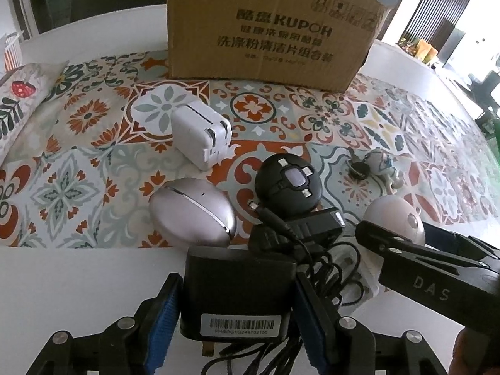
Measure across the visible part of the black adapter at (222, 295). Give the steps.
Physical size ≈ 5.1 cm
Edge pixels: (181, 292), (292, 300)
Size in the image = √((292 − 181)² + (300 − 292)²) = 111 px
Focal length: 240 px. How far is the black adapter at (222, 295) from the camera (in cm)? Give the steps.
Distance = focal length × physical size / size in the image = 240 × 5.1 / 111 = 11.0 cm
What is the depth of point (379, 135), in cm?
25.9
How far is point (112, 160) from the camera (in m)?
0.193
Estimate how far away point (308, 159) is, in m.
0.219
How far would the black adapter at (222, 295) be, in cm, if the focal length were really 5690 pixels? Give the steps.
Distance = focal length × physical size / size in the image = 5690 × 5.1 / 111 = 261.4 cm
